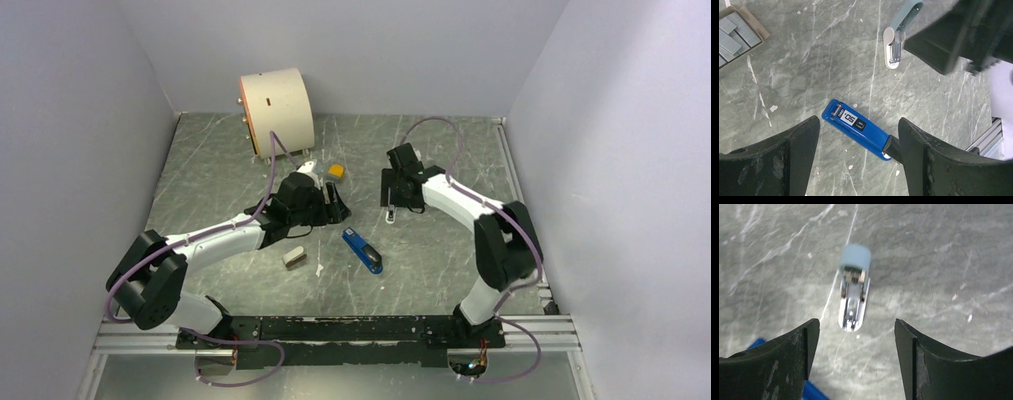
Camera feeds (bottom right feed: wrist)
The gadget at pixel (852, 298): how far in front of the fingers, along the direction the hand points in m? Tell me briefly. About 0.036 m along the axis.
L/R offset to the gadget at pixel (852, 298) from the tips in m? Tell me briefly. 0.005 m to the left, roughly.
